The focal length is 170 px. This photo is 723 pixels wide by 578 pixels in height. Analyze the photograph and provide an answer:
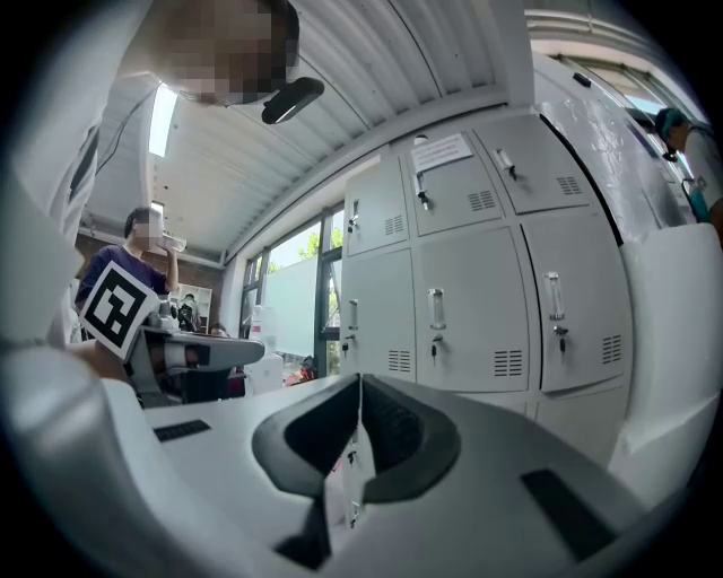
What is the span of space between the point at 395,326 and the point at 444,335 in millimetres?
144

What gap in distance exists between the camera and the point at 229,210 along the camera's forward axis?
7.434 feet

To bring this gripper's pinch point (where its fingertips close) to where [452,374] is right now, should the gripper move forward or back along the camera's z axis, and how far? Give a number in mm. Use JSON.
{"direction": "forward", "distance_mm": 277}

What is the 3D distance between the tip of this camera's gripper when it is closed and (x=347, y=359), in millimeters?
515

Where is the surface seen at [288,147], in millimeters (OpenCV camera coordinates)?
(-807, -1539, 1449)

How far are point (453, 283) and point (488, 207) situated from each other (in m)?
0.252

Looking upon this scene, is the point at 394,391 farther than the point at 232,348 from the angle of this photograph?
No

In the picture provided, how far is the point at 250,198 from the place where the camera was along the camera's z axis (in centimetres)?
210.2

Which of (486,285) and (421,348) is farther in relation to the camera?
(421,348)

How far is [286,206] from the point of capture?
6.944 feet

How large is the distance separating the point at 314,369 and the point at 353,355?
1414 mm

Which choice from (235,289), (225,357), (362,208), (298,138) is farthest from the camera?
(235,289)

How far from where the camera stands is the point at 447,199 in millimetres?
474

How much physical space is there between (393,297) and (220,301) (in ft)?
15.741

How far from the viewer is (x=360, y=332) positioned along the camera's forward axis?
570 millimetres

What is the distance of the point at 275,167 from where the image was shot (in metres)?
1.681

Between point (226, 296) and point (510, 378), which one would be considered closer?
point (510, 378)

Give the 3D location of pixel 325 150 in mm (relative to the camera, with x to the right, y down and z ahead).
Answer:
(-409, -1524, 1554)

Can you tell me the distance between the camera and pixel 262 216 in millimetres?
2418

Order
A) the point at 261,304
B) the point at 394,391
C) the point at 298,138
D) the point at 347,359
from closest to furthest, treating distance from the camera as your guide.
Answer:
the point at 394,391, the point at 347,359, the point at 298,138, the point at 261,304

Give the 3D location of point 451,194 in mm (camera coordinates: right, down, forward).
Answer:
(281, -301, 468)

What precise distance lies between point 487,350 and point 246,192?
9.824ft

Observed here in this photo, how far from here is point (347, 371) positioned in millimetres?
569

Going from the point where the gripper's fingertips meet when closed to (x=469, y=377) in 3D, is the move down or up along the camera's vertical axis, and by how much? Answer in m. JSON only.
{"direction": "down", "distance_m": 0.169}

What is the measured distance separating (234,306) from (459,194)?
4.205 meters

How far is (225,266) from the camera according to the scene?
146.27 inches

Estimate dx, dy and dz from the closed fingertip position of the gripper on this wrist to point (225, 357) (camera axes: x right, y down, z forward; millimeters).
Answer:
(-133, 17, 32)
